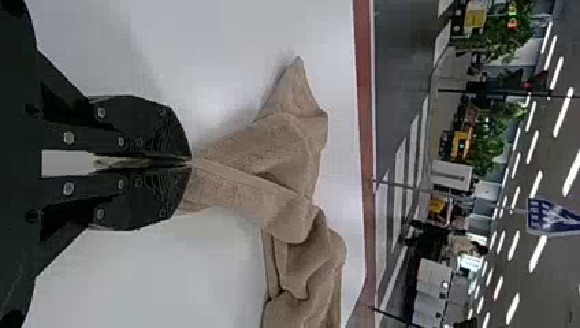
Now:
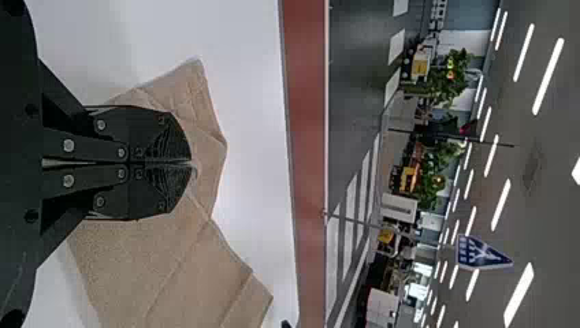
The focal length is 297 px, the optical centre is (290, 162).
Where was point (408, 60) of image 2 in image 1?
[460, 12]
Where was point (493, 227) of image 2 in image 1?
[564, 192]
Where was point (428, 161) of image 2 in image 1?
[483, 125]
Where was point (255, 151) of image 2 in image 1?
[322, 65]
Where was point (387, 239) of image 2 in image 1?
[438, 209]
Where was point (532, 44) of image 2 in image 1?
out of view
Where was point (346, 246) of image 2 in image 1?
[395, 215]
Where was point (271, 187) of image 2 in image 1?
[339, 118]
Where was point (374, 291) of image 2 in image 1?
[424, 262]
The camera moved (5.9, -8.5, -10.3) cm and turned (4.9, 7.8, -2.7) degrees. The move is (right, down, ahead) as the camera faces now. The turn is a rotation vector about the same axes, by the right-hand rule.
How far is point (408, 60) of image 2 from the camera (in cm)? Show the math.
Match in image 1: (460, 12)
Lens distortion: small
Corrected for the turn = (460, 12) rotated by (-4.9, -7.8, 2.7) degrees = (411, 57)
Disparity in x = 411 - 408 = 3 px, too small to triangulate
Estimated depth: about 827.3 cm
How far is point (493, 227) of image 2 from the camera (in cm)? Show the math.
Match in image 1: (564, 192)
Lens distortion: small
Corrected for the turn = (564, 192) rotated by (-4.9, -7.8, 2.7) degrees = (498, 224)
Disparity in x = 498 - 493 = 5 px, too small to triangulate
Estimated depth: about 639.7 cm
